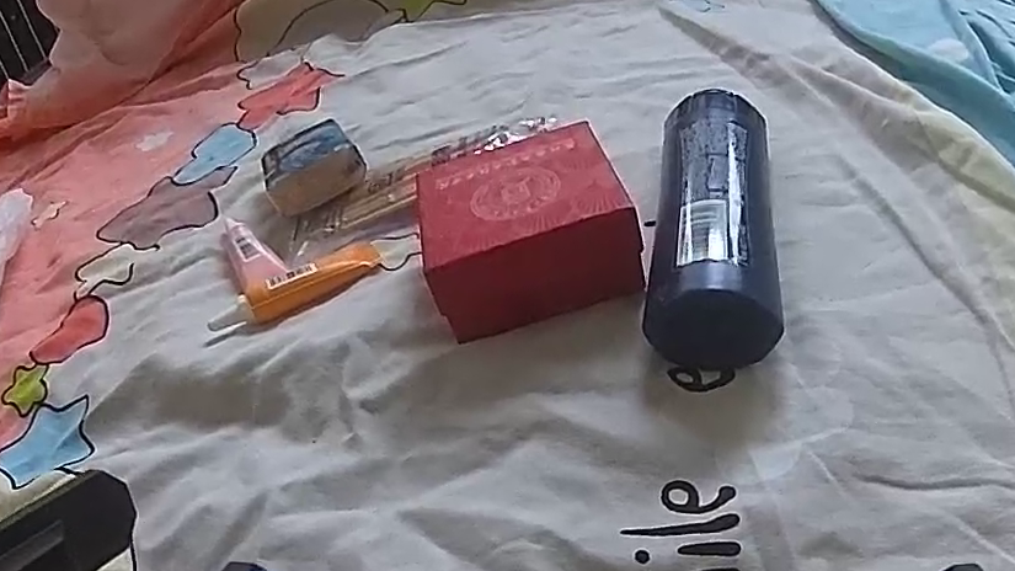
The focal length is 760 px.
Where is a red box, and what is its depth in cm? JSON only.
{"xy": [529, 245], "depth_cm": 23.6}
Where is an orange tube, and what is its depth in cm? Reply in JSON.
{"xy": [302, 276], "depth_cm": 28.4}
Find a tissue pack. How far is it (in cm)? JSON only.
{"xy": [314, 171], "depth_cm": 32.0}
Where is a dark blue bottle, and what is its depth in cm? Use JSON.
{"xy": [710, 227], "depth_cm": 23.4}
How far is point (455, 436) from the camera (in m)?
0.230
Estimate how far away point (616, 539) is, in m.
0.198
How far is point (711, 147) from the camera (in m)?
0.269
